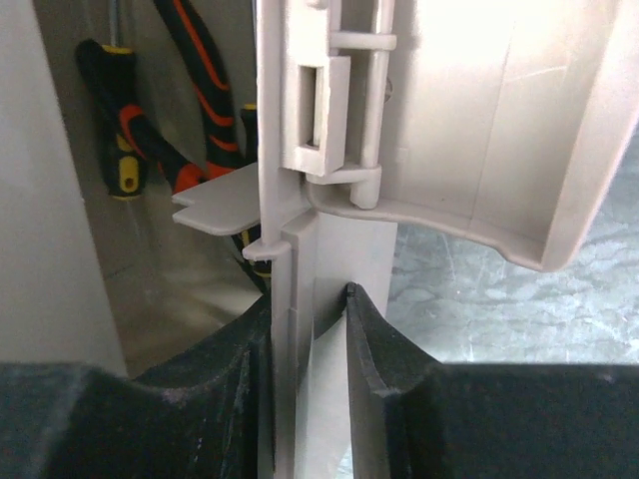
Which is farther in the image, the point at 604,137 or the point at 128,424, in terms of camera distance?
the point at 604,137

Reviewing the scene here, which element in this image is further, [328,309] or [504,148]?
[328,309]

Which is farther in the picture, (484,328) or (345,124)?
(484,328)

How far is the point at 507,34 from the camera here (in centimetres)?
8.5

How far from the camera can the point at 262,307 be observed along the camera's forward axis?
115 millimetres

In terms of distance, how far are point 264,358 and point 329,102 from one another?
0.185ft

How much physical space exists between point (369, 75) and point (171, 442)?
3.10 inches

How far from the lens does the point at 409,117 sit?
0.322ft

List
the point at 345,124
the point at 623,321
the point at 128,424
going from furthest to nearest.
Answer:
the point at 623,321, the point at 345,124, the point at 128,424

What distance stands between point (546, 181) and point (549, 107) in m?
0.015

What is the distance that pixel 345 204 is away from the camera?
0.355 feet

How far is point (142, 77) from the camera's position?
0.247 metres

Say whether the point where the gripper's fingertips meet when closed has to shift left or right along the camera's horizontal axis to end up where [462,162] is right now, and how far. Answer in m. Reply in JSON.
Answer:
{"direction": "right", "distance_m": 0.033}

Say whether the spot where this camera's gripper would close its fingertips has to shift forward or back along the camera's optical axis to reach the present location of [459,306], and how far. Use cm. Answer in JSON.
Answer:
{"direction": "forward", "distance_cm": 7.6}

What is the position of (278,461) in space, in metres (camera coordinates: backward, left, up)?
(-0.121, 0.011, -0.062)

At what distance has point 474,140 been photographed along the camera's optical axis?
3.72 inches

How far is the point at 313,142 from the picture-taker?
0.316 feet

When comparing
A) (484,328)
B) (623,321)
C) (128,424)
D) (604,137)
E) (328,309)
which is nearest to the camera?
(128,424)

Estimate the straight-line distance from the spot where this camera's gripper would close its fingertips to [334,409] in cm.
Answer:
4.5

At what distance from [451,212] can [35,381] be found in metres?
0.089

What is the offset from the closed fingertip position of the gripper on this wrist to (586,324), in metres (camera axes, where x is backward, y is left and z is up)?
(-0.051, -0.128, -0.023)

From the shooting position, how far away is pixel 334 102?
3.53 inches

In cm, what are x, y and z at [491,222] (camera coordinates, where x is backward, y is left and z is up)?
(-9.9, -4.0, 0.4)

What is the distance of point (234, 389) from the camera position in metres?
0.069

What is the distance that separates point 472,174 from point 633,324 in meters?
0.153

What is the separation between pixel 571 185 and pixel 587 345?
15.7 centimetres

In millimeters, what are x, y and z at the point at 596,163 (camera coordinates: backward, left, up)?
(-80, -52, 14)
